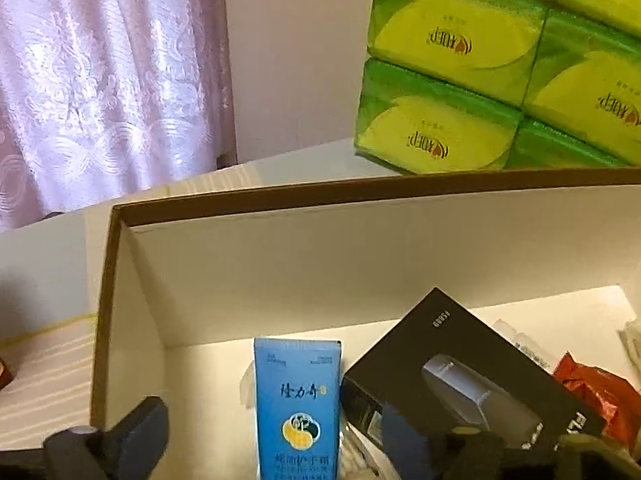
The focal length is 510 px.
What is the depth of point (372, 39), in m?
0.360
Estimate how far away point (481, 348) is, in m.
0.252
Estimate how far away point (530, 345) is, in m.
0.302
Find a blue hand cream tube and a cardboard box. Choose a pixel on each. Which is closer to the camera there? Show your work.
Blue hand cream tube: at (297, 375), depth ~ 25.7 cm
Cardboard box: at (566, 255), depth ~ 29.0 cm
Depths: 25.7 < 29.0
Closer: blue hand cream tube
